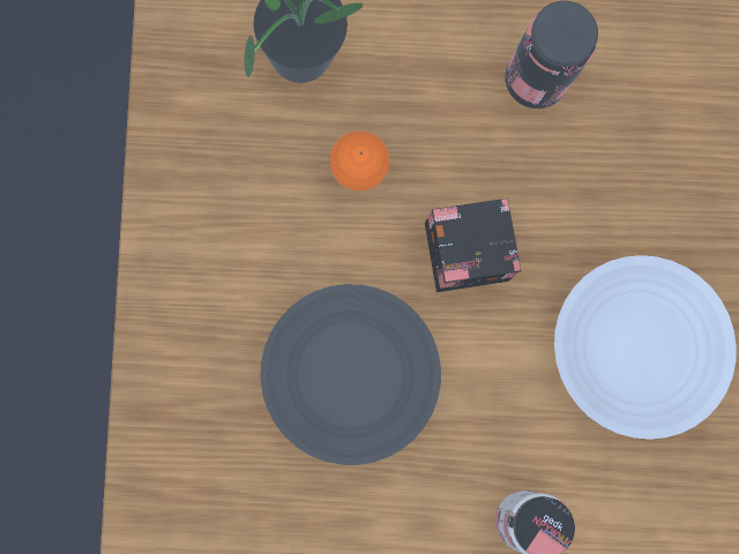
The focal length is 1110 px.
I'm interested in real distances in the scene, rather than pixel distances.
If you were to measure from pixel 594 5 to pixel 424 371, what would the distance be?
0.462 metres

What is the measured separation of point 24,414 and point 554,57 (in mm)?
1367

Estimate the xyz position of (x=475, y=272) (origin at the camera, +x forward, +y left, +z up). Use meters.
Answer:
(1.131, -0.108, 0.004)

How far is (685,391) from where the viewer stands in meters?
1.191

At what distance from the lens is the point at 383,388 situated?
3.859 ft

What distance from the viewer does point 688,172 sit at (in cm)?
123.7

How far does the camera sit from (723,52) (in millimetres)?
1262

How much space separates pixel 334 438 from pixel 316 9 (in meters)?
0.446

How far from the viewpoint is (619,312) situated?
120.4 cm

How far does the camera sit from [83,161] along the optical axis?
2152mm

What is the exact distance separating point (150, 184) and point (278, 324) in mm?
211

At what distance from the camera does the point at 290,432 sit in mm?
1146

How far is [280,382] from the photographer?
1160mm

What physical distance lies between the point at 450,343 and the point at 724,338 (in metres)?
0.292

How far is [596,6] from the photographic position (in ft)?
4.138

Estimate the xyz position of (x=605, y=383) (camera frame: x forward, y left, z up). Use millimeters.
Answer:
(1191, -253, -114)

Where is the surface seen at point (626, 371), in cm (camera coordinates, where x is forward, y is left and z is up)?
(119.5, -27.6, -10.1)

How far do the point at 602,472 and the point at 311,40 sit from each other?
0.547 meters
